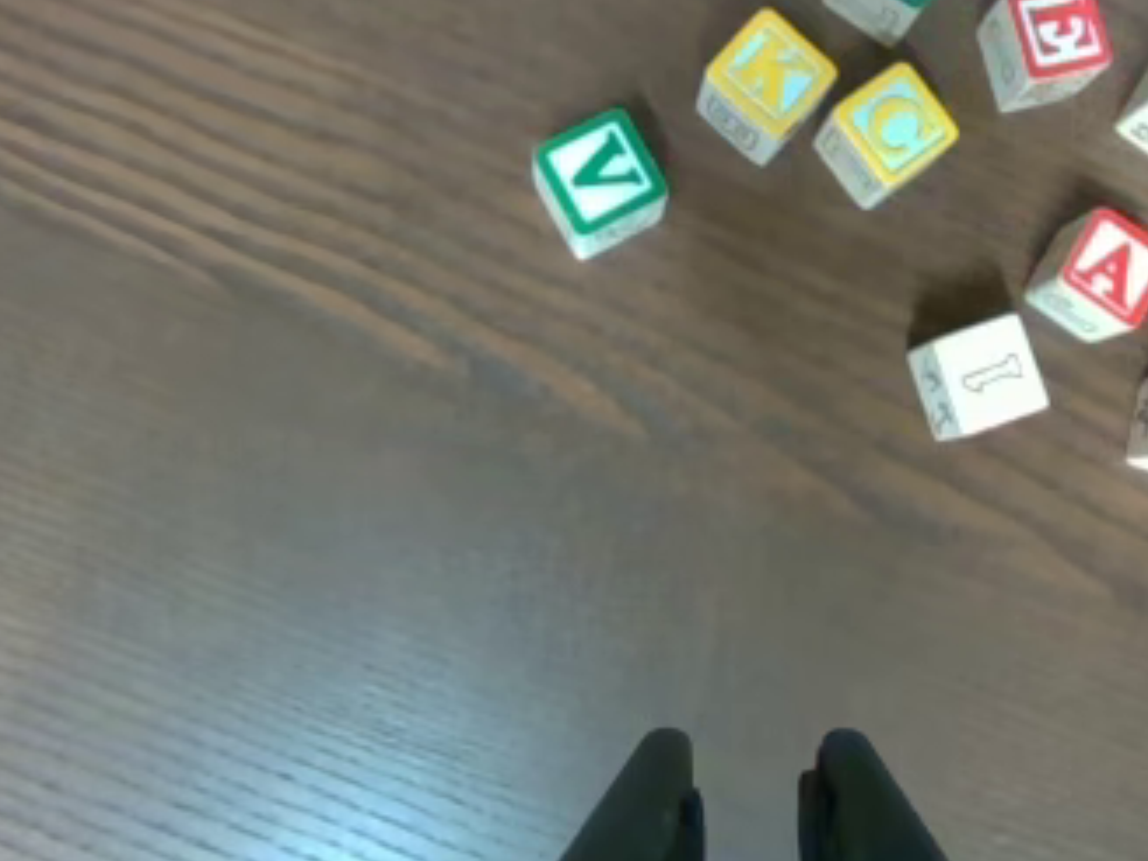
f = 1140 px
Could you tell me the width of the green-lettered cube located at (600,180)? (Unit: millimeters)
~33 millimeters.
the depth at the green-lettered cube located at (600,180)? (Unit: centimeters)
~33.1 centimeters.
